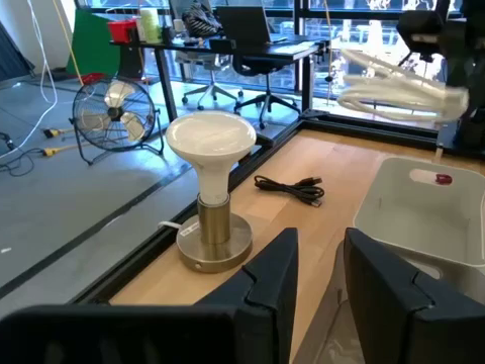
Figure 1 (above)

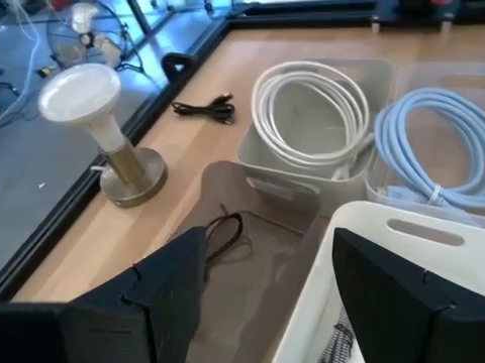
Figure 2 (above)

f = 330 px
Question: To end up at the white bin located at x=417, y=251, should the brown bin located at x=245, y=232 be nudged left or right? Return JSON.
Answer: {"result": "right"}

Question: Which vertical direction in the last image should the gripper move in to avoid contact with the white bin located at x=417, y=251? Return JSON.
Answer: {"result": "up"}

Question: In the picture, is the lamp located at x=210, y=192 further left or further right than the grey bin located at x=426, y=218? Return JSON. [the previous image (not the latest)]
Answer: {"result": "left"}

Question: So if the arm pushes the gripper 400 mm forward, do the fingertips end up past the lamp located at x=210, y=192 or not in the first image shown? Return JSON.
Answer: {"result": true}

